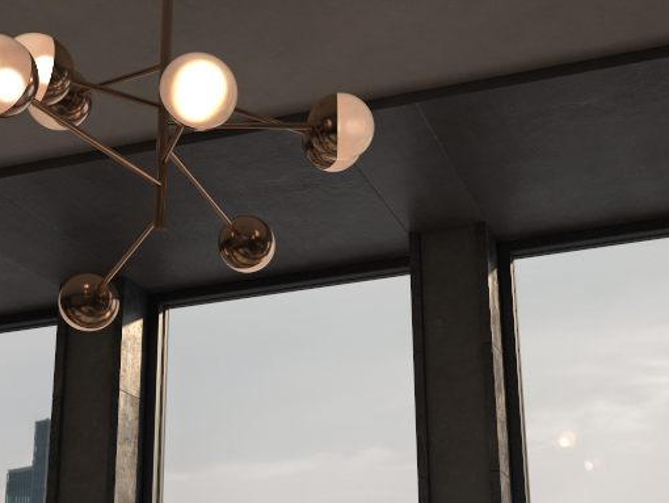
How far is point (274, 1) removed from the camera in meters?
3.98

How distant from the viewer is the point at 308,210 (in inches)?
212

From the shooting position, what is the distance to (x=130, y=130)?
4788 millimetres

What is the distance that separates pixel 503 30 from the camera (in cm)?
412

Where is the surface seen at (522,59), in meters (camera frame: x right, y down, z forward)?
(0.69, -0.70, 4.29)

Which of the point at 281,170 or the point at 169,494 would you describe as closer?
the point at 281,170

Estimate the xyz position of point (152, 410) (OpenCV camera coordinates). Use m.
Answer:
(-0.94, 0.82, 6.05)

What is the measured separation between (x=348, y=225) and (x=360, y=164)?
0.62 m

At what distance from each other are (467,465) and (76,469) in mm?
2002

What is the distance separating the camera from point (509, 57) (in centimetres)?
428

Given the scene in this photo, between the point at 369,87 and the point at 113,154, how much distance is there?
160 cm

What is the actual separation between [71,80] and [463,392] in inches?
105

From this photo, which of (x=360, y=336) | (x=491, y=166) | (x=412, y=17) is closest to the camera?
(x=412, y=17)

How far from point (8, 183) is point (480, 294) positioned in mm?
2129

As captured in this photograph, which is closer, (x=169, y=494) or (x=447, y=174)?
(x=447, y=174)

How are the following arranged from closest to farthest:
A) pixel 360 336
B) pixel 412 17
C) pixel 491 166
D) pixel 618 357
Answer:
1. pixel 412 17
2. pixel 491 166
3. pixel 618 357
4. pixel 360 336

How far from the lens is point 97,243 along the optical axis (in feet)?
18.7

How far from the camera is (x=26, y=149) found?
4.93m

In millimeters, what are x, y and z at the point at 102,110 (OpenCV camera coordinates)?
(-889, -537, 4643)

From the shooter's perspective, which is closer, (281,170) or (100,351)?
(281,170)

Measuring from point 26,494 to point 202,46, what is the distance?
3.02 meters

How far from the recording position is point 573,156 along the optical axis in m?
4.89

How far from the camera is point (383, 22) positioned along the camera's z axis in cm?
408
